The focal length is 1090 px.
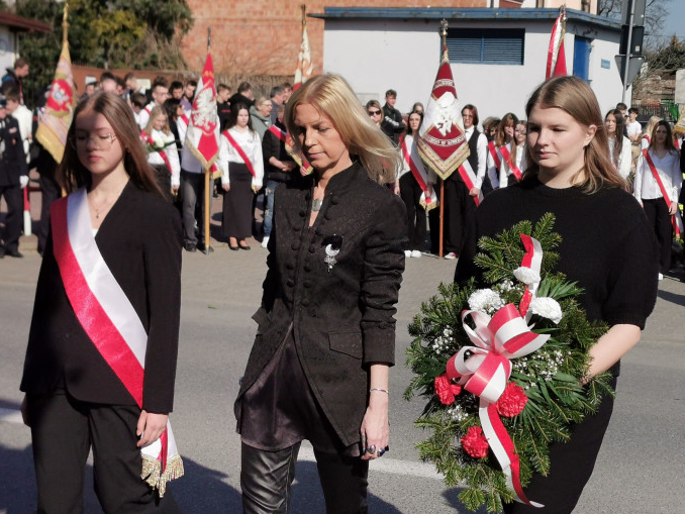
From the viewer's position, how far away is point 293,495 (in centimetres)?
528

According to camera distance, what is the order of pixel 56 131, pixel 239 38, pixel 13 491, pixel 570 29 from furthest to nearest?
pixel 239 38, pixel 570 29, pixel 56 131, pixel 13 491

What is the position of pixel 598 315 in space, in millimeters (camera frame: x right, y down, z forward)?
(742, 170, 3112)

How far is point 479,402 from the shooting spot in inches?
117

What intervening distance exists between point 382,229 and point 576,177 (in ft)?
2.10

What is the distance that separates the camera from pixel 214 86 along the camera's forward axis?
15.0 metres

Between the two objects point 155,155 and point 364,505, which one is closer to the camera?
point 364,505

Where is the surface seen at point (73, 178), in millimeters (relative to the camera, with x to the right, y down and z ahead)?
(-927, -272, 3819)

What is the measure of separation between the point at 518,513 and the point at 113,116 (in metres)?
1.82

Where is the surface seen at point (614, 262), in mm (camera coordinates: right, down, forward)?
(780, 14, 3078)

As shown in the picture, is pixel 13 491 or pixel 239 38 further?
pixel 239 38

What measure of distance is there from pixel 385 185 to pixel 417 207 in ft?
37.6

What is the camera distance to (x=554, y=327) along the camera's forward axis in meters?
2.98

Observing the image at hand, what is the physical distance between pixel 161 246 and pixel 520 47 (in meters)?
26.2

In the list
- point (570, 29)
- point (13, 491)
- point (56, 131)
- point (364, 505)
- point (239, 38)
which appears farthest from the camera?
point (239, 38)

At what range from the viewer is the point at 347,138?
3.50m

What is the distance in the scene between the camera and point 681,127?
12.5m

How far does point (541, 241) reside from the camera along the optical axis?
3.05 m

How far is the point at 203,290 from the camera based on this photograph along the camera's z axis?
11.7m

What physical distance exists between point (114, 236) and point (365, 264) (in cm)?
83

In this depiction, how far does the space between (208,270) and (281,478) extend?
9.76 m

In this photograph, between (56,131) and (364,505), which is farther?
(56,131)

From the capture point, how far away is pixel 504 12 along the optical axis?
28.4 metres
